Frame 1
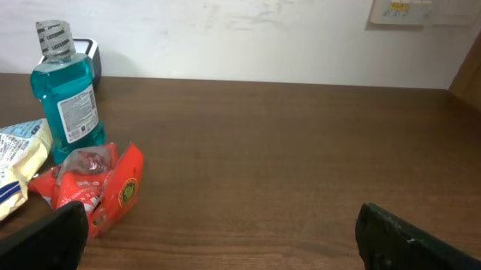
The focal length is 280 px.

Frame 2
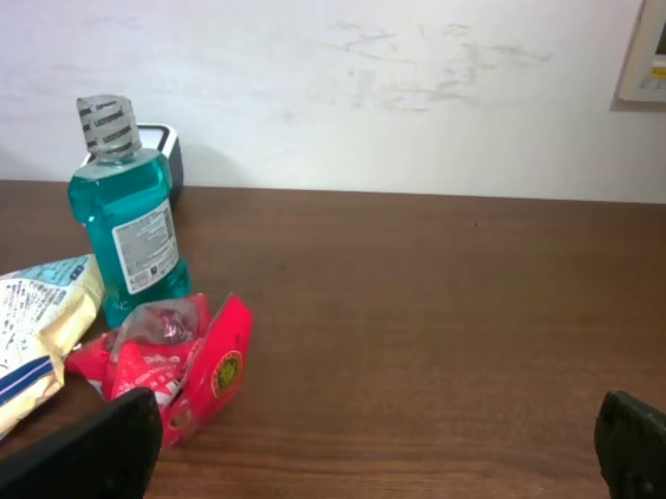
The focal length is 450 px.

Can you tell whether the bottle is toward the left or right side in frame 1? left
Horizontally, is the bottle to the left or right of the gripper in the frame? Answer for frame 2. left
